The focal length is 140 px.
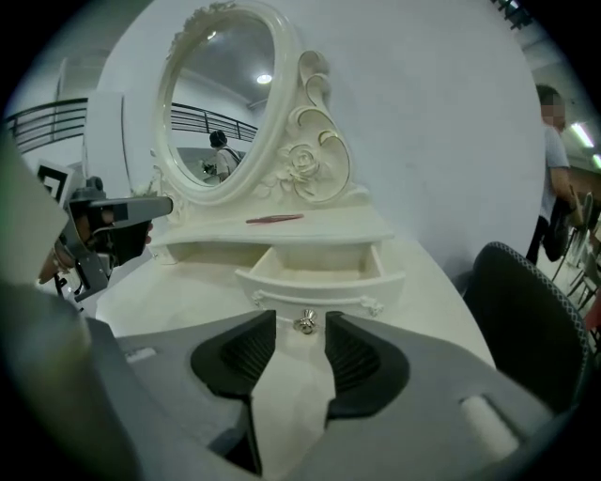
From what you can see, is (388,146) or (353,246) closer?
(353,246)

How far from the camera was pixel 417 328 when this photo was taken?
123 millimetres

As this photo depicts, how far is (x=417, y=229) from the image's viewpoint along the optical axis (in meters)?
0.268

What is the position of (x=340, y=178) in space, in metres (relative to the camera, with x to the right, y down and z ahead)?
(0.072, -0.114, 0.247)

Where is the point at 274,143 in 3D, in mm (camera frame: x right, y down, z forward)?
(-53, -189, 243)

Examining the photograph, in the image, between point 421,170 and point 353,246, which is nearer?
point 353,246

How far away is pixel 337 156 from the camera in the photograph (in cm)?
23.0

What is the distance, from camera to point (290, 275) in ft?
0.715

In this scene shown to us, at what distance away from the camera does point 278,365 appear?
0.121m

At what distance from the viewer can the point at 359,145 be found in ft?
0.790

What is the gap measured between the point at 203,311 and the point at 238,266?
0.412ft

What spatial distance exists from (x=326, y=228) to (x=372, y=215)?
0.289ft

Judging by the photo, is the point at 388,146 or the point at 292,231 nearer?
the point at 292,231

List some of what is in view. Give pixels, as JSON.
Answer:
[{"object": "open drawer", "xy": [318, 281]}]

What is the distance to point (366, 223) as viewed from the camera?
187 millimetres

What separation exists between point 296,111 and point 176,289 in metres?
0.453

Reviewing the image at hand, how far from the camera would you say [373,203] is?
0.908 ft

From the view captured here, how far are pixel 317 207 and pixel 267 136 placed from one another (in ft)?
0.573
